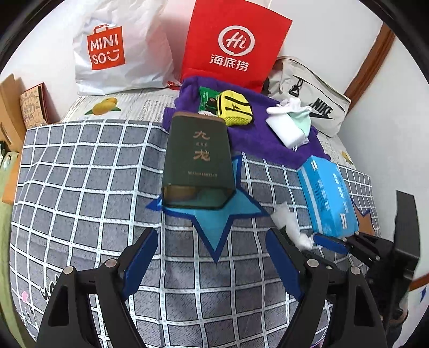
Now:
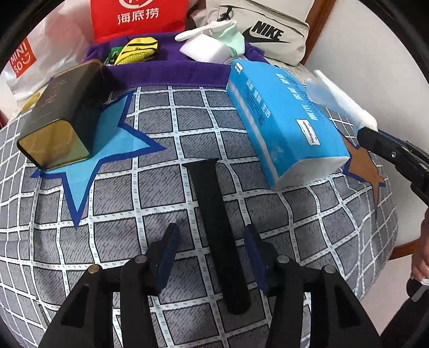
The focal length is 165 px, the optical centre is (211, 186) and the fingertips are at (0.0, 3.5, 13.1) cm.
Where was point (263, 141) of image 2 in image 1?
[319, 220]
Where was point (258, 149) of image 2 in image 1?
[314, 222]
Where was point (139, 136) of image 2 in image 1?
[255, 203]
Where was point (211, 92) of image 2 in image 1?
[288, 172]
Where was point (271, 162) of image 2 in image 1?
[322, 232]
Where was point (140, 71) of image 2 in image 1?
[252, 144]
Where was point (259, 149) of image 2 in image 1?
[315, 222]
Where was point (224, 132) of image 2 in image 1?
[298, 208]
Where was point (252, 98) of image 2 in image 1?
[319, 192]
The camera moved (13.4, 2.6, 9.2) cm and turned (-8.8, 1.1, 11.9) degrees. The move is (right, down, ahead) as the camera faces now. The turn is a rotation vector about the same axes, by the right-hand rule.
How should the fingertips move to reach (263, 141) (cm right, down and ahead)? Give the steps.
Same point in image 1: (319, 220)
Lens distortion: too large to triangulate
Estimated depth ≈ 14.5 cm
Right of the camera ≈ 4.8 cm
Down from the camera ≈ -4.2 cm
Offset = (right, down, depth) - fingertips = (4.8, -4.2, 14.5) - (0.0, 3.5, 13.1) = (4.8, -7.7, 1.4) cm
Between the fingers? no
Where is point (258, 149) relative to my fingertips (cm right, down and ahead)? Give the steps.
Same point in image 1: (314, 222)
Lens distortion: too large to triangulate
Estimated depth ≈ 15.9 cm
Right of the camera ≈ 4.7 cm
Down from the camera ≈ -3.7 cm
Offset = (right, down, depth) - fingertips = (4.7, -3.7, 15.9) - (0.0, 3.5, 13.1) = (4.7, -7.2, 2.8) cm
Between the fingers? no
